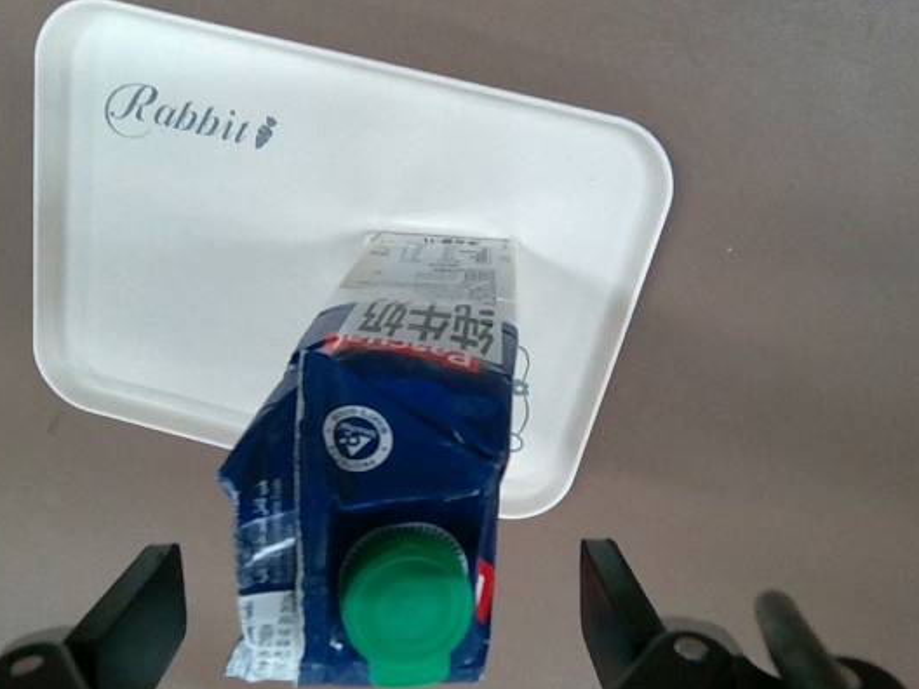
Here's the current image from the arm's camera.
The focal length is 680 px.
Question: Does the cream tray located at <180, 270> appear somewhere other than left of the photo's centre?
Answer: No

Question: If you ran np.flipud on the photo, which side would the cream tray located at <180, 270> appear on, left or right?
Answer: Left

